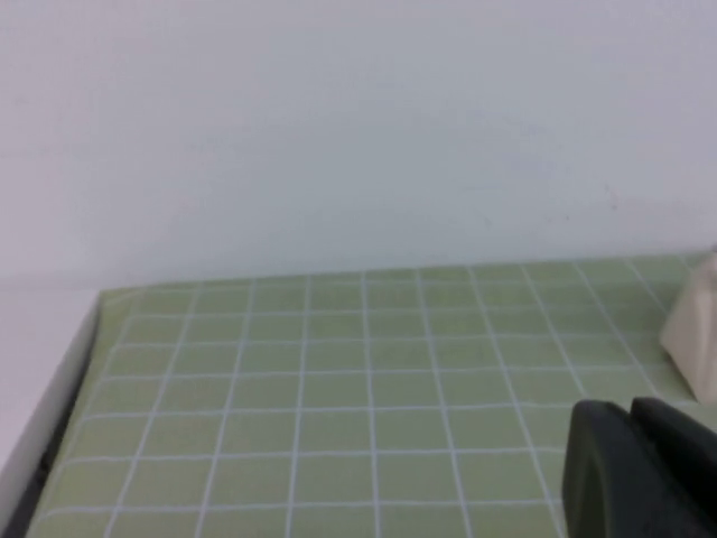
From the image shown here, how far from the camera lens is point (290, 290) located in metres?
0.593

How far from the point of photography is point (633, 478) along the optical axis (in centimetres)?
8.5

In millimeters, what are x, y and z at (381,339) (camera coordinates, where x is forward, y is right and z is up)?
(526, 21, -48)

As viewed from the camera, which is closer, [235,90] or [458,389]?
[458,389]

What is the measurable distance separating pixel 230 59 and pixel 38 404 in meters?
0.291

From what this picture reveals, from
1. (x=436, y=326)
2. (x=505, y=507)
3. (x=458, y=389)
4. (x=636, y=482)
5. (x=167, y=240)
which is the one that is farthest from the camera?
(x=167, y=240)

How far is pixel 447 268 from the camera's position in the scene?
0.623 meters

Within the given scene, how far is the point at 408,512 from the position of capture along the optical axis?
377 mm

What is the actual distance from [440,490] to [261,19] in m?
0.365

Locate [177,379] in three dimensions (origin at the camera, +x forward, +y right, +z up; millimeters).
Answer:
(488, -127, -73)

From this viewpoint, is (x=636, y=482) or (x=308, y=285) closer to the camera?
(x=636, y=482)

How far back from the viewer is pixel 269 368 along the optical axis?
49.6 cm

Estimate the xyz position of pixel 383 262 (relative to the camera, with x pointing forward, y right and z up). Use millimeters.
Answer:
(630, 28, 14)

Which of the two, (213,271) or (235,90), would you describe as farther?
(213,271)

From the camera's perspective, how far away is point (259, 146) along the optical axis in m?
0.568

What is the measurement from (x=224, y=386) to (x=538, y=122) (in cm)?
33.8

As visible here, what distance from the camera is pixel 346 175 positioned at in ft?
1.924

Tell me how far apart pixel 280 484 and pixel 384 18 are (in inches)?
13.91

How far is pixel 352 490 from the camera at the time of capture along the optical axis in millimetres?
392

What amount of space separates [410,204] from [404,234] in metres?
0.030

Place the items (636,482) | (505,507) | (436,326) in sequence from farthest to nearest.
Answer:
(436,326)
(505,507)
(636,482)

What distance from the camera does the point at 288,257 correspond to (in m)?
0.620

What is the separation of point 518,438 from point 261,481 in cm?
16.0
